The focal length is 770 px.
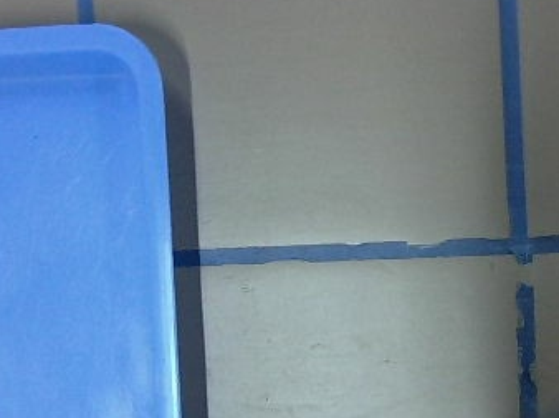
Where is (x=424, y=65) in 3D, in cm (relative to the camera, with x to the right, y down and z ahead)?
(7.9, -7.9, 42.0)

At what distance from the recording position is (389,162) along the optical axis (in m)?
0.43

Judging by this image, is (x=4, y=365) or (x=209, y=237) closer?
(x=209, y=237)

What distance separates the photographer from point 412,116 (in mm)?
423

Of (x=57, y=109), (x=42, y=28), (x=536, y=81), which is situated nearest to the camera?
(x=536, y=81)

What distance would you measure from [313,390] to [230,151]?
0.15 meters

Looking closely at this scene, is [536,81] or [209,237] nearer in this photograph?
[536,81]

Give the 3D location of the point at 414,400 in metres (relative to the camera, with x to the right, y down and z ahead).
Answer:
(0.077, 0.111, 0.433)

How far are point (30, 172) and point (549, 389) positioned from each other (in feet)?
1.07

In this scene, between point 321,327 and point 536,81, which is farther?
point 321,327

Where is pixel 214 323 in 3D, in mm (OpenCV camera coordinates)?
(-39, 68, 455)

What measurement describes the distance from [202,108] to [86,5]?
0.296 feet

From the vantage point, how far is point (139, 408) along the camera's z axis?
0.47 metres

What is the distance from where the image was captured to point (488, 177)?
0.42 m

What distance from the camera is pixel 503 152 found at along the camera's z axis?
414 millimetres

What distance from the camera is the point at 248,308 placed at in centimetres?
45.0

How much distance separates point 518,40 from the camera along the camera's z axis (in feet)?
1.34

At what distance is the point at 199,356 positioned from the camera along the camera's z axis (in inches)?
18.06

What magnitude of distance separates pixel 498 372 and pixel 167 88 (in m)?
0.25

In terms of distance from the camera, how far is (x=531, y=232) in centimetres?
41.3

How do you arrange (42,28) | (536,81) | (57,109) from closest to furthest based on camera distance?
(536,81) → (42,28) → (57,109)

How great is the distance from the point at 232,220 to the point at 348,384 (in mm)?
117

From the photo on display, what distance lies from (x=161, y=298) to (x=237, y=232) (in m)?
0.06
